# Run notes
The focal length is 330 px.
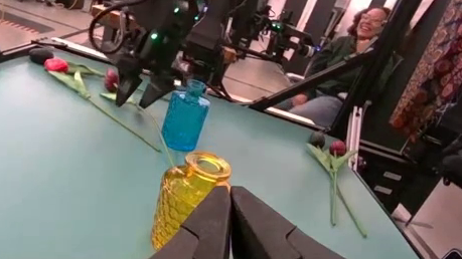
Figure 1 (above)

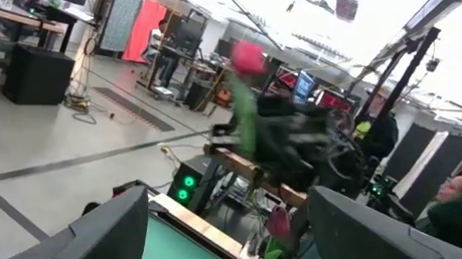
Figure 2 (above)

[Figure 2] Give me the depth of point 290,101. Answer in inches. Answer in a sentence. It's 19.9 in away.
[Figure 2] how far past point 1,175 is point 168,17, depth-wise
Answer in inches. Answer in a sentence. It's 137.3 in deeper.
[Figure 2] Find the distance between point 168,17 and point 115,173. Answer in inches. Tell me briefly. Close to 139.4 in.
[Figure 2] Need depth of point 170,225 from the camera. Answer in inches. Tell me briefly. Somewhere near 35.7 in.
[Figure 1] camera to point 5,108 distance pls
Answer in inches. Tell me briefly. Estimated at 17.7 in.
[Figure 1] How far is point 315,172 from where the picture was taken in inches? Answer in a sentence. It's roughly 24.7 in from the lens.
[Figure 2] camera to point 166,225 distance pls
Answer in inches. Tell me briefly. 35.4 in, roughly.
